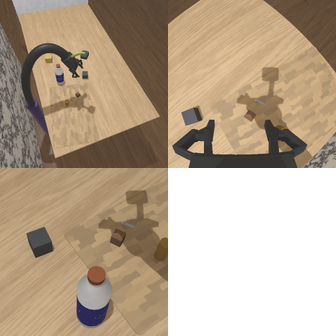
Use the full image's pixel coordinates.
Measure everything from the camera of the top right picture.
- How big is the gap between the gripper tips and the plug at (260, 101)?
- 29 centimeters
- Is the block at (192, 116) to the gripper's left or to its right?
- Left
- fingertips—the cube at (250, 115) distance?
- 27 centimeters
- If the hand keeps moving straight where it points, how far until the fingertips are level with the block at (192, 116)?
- 21 centimeters
